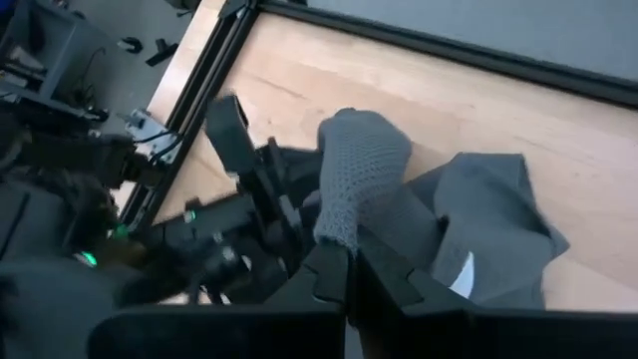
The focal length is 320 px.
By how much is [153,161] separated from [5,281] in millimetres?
481

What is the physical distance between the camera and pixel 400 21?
0.445 metres

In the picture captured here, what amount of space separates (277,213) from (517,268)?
254 millimetres

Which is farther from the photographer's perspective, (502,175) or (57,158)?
(57,158)

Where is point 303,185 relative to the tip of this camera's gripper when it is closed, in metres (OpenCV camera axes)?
(-0.021, -0.015, 0.107)

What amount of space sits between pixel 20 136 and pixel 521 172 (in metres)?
0.580

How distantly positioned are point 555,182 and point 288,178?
0.952ft

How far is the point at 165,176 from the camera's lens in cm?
60.3

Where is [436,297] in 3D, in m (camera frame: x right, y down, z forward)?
(0.022, 0.022, 0.060)

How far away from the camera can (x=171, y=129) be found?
2.018 feet

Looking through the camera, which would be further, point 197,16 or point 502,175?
point 197,16

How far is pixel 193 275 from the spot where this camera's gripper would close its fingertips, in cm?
14.9

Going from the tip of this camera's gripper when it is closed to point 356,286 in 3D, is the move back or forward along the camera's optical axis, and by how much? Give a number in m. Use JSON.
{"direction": "back", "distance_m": 0.022}

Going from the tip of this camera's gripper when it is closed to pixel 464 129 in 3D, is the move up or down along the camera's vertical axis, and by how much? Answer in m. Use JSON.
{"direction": "up", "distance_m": 0.081}

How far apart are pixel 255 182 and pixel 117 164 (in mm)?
427

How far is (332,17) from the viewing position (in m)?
0.495

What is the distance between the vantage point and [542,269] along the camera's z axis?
31.6 centimetres

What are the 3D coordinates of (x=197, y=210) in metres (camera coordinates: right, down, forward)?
(-0.087, 0.021, 0.229)

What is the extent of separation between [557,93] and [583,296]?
209mm

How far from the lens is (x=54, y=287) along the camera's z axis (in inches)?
5.86

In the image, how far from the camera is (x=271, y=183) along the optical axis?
21.2cm

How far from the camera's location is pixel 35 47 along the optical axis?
7.943 ft

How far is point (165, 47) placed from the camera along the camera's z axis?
2181 mm

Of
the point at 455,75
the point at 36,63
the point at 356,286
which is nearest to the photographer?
the point at 356,286

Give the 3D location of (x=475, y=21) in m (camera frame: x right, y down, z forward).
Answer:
(0.192, -0.198, 0.397)

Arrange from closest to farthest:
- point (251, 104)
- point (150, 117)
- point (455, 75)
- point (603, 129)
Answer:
point (603, 129) → point (455, 75) → point (251, 104) → point (150, 117)

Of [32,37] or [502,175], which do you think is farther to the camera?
[32,37]
